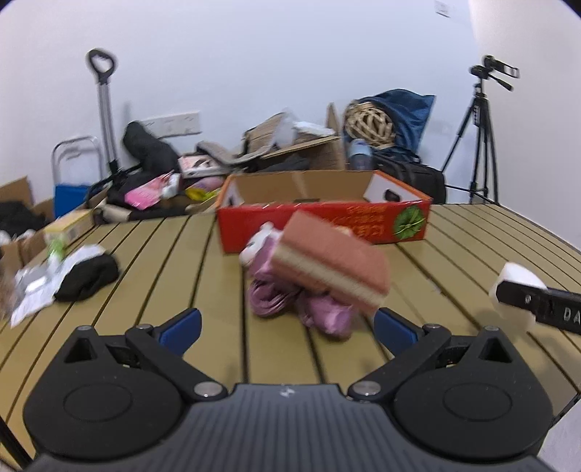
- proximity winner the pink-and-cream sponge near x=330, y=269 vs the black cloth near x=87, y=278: the pink-and-cream sponge
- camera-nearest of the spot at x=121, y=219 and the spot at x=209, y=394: the spot at x=209, y=394
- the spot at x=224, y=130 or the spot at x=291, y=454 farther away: the spot at x=224, y=130
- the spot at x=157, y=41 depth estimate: 31.0 inches
